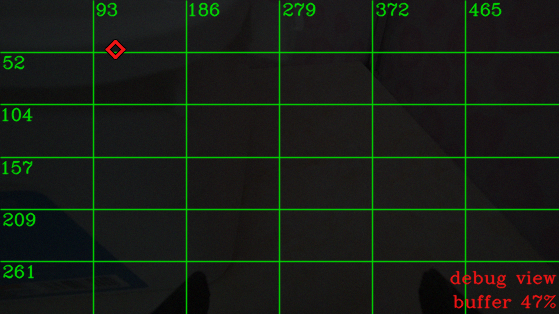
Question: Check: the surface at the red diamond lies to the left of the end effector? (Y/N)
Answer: Y

